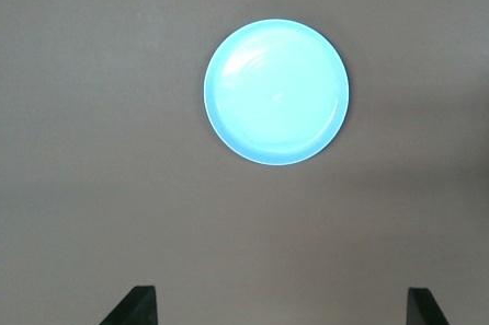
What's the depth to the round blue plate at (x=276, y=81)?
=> Approximately 552 millimeters
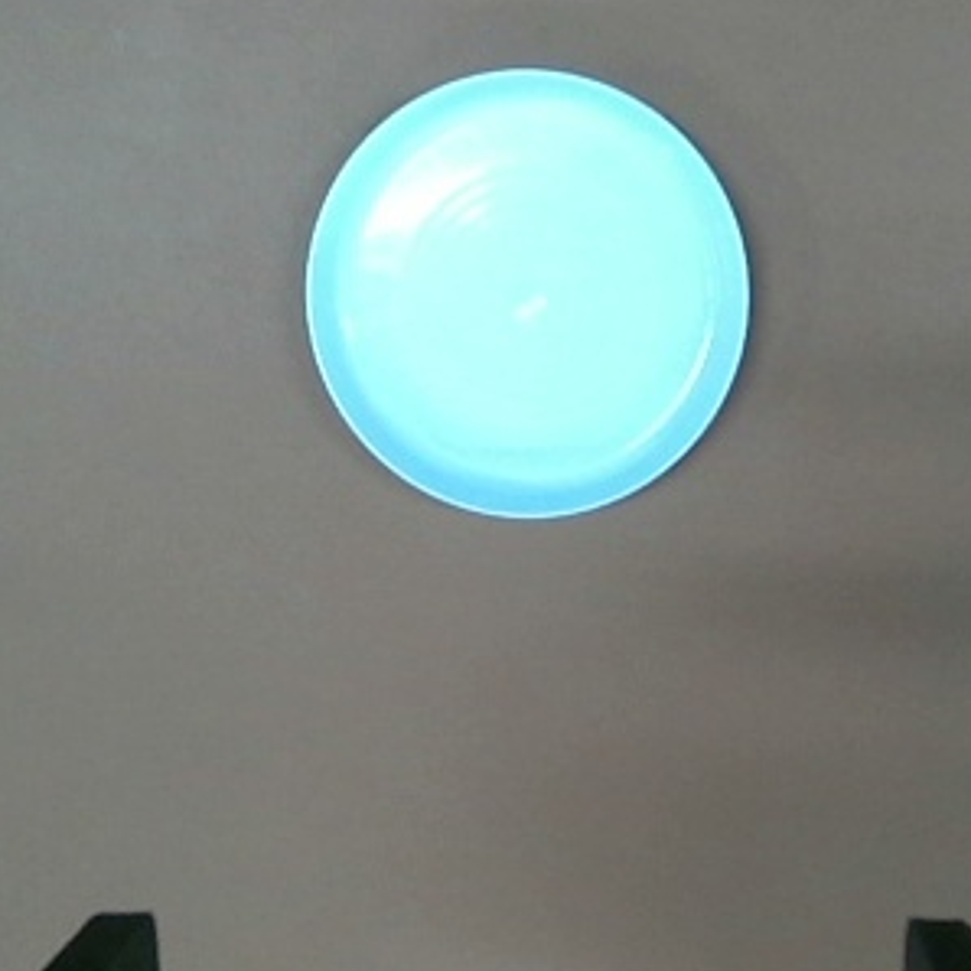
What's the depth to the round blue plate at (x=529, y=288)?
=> Approximately 539 millimeters
